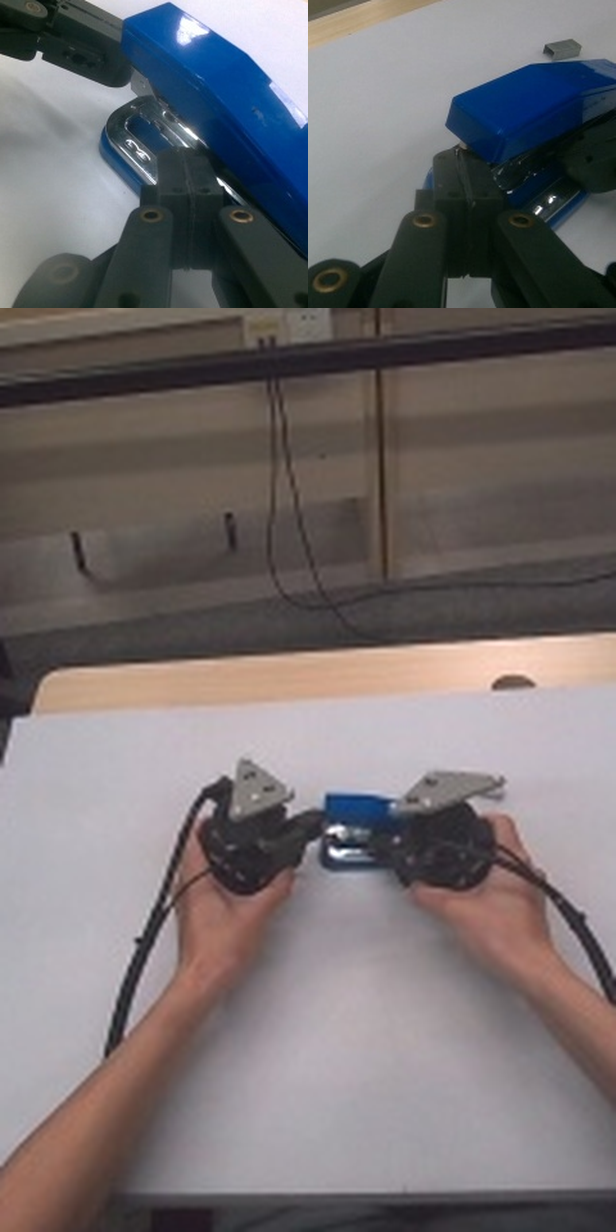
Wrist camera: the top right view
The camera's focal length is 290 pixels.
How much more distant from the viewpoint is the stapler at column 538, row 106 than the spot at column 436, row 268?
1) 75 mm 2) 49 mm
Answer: 2
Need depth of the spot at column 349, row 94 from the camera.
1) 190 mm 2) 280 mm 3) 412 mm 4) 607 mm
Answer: 1
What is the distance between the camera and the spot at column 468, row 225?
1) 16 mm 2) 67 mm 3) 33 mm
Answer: 2
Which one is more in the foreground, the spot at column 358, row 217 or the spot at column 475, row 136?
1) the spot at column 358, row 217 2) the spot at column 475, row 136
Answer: 2
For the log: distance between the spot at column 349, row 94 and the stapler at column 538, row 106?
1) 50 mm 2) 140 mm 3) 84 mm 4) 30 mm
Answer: 2
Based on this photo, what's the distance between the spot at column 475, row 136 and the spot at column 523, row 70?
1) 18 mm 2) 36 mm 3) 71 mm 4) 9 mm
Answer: 2
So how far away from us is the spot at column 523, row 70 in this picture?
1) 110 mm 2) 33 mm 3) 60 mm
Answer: 1
